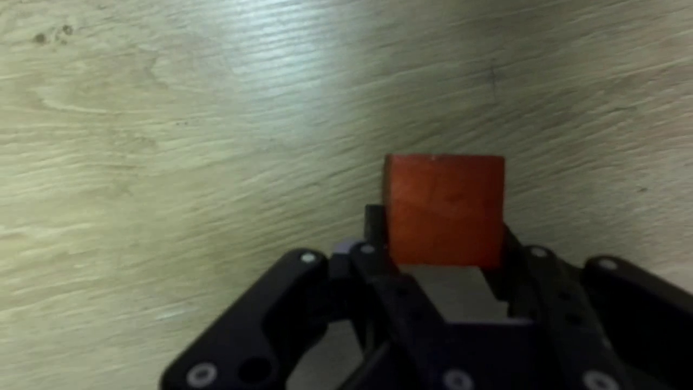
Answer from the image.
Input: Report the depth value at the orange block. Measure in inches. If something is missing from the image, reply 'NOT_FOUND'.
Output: 5.6
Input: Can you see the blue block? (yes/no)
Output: no
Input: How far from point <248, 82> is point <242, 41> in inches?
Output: 0.7
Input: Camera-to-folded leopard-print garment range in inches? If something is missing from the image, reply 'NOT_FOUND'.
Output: NOT_FOUND
